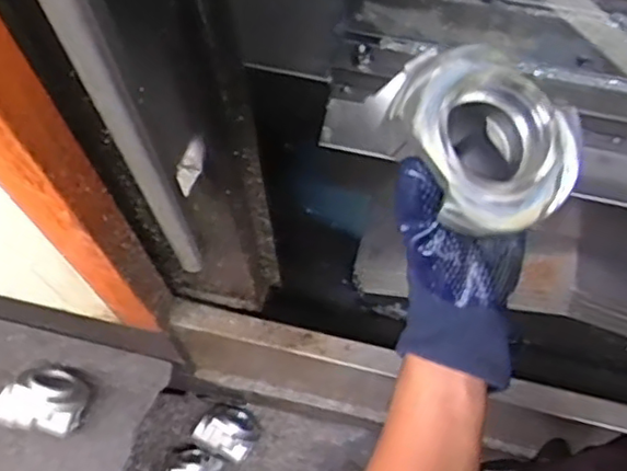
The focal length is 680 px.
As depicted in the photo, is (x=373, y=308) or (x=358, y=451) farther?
(x=358, y=451)

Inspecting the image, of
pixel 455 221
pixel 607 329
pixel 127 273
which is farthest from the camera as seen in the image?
pixel 607 329

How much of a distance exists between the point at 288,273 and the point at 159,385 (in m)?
0.319

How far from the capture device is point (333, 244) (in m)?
1.251

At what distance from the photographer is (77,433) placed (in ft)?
3.434

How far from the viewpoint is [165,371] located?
1.101 metres

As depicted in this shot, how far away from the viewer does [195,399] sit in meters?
1.394

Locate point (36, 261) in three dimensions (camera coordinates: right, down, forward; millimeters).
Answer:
(-336, 31, 827)

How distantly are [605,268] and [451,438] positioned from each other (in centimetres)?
66.6

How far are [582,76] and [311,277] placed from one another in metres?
0.599

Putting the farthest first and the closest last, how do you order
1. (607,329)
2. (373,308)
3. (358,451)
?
1. (358,451)
2. (373,308)
3. (607,329)

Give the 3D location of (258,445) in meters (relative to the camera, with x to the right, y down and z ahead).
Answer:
(-0.110, 0.420, 1.366)

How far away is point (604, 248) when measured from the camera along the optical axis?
3.197 ft

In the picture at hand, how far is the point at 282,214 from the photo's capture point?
123.0 centimetres

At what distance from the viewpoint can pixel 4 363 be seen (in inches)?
42.92

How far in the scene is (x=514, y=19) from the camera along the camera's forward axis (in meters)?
0.917

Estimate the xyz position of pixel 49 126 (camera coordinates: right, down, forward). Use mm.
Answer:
(-217, -89, 560)

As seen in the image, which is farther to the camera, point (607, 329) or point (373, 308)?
point (373, 308)

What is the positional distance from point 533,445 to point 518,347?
0.157 m

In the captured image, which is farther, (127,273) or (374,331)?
(374,331)

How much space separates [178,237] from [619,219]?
636mm

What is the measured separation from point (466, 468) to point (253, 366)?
0.755 meters

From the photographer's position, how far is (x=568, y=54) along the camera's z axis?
35.27 inches
